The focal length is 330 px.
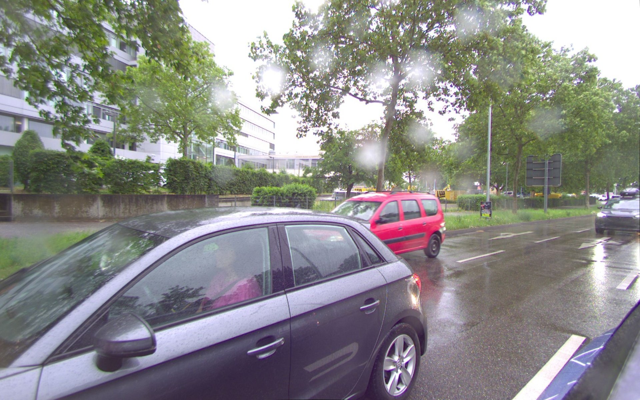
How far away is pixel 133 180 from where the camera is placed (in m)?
16.0

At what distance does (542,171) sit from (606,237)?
1904cm

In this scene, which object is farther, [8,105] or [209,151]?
[209,151]

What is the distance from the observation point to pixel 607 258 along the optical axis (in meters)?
8.22

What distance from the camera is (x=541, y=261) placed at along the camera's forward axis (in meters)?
7.79

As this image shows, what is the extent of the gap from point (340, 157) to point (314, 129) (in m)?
18.6

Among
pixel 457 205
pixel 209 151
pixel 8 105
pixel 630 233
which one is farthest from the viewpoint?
pixel 209 151

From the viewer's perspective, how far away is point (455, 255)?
8.58 meters

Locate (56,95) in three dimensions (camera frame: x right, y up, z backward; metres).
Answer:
(-5.85, 2.18, -7.48)

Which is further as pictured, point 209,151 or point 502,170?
point 209,151

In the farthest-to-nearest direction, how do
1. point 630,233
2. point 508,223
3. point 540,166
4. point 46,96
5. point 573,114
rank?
point 540,166 > point 573,114 > point 508,223 > point 630,233 > point 46,96

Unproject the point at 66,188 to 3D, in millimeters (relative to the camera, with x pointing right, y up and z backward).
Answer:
(-10819, 308, -14380)

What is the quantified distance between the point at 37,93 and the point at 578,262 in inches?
494

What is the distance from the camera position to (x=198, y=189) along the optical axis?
18837 millimetres

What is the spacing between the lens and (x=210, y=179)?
66.9 feet

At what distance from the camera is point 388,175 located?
1357 inches

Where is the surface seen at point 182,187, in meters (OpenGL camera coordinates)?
(-7.09, 0.43, -17.65)

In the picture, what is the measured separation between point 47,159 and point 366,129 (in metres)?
26.3

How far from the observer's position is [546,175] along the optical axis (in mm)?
28748

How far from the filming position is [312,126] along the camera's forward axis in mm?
13305

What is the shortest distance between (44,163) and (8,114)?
34.5 meters

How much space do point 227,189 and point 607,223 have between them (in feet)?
67.1

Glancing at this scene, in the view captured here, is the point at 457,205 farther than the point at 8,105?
No
